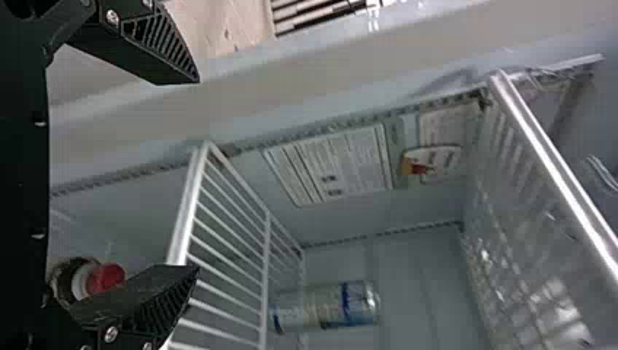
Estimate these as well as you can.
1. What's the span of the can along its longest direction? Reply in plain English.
I'd put the can at 13.0 centimetres.
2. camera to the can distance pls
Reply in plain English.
Looks like 36.3 centimetres.
